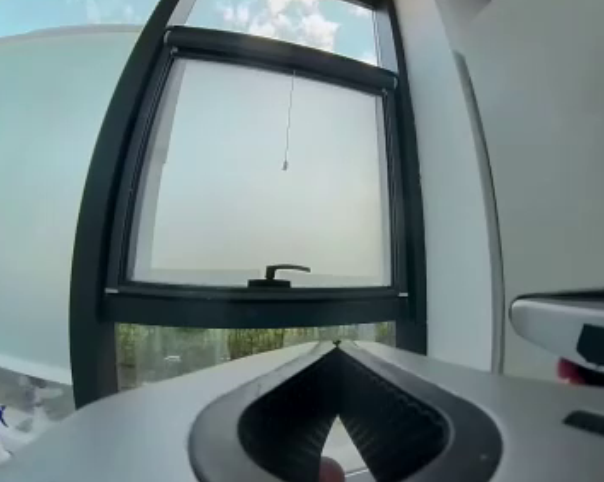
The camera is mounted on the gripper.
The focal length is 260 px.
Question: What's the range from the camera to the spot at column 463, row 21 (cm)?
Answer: About 65.1 centimeters.

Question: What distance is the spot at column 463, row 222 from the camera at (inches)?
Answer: Looks like 23.6 inches.

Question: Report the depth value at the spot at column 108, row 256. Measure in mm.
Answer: It's roughly 576 millimeters from the lens.

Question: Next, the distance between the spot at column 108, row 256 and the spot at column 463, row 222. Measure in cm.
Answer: They're about 91.1 centimeters apart.

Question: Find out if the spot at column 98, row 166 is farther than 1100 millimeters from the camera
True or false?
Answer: false

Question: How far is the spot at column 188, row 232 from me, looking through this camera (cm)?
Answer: That's 70.7 centimeters.

